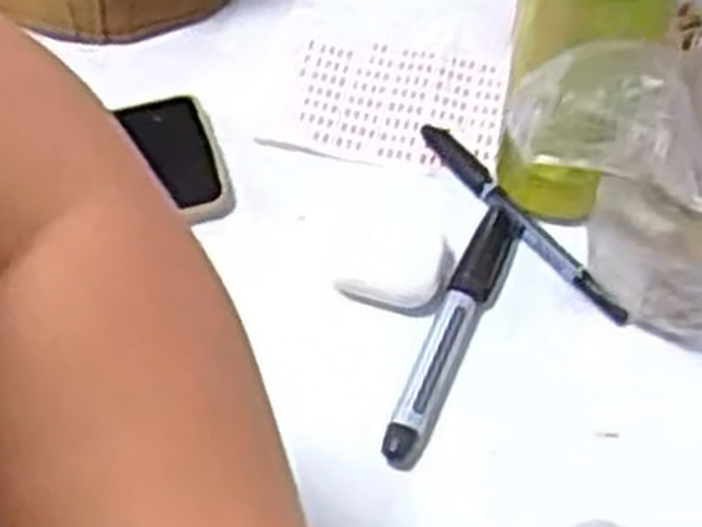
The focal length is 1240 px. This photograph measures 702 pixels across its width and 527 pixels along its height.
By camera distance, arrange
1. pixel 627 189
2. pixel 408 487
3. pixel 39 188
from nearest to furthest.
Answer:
1. pixel 39 188
2. pixel 408 487
3. pixel 627 189

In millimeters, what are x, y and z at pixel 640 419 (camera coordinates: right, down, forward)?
(127, 68, 550)

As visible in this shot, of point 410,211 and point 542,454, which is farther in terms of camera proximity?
point 410,211

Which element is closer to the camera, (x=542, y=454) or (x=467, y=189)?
(x=542, y=454)

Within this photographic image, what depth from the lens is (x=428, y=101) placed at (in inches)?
25.71

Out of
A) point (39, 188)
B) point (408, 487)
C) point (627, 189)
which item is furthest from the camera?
point (627, 189)

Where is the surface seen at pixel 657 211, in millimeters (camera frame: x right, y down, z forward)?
(145, -25, 587)

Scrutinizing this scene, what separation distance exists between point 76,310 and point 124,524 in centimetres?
5.7

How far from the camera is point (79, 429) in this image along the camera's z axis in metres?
0.303

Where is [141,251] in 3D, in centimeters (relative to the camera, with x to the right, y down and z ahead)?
(-5.3, -0.3, 31.1)

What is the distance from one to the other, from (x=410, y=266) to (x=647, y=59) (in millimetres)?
155

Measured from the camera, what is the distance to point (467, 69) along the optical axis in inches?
26.29

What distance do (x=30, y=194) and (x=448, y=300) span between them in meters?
0.311

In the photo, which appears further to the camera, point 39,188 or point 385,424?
point 385,424

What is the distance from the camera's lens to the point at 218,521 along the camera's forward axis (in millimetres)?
321

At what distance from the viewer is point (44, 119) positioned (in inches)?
11.49

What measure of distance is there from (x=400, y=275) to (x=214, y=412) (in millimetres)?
271

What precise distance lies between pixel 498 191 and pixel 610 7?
133 mm

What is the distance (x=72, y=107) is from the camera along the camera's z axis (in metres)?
0.301

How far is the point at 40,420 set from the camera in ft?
0.984

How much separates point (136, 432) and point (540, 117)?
24.3cm

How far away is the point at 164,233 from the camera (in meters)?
0.318

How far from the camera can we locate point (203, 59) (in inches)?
26.28
